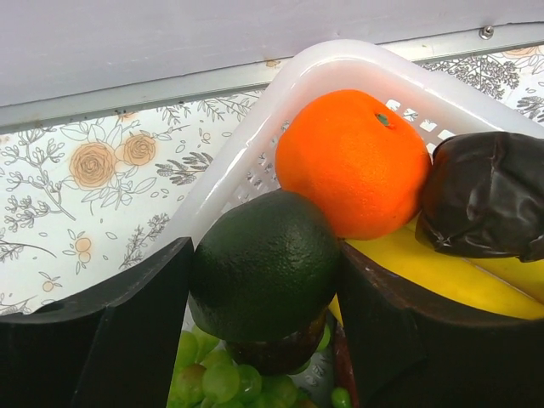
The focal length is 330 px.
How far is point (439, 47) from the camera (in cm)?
27.7
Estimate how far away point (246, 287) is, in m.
0.119
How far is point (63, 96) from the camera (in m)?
0.289
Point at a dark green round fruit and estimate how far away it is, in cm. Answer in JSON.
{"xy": [263, 271], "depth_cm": 11.8}
